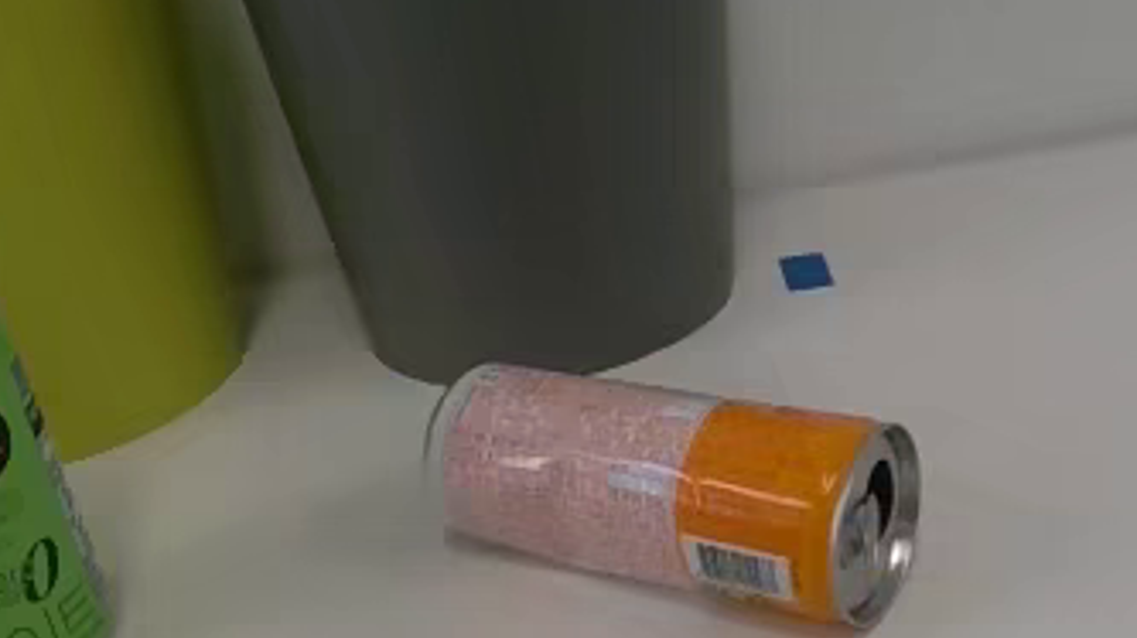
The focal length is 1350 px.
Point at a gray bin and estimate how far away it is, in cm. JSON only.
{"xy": [493, 22], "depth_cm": 43.6}
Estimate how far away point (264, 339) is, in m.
0.59
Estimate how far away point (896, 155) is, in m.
0.65
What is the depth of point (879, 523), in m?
0.34
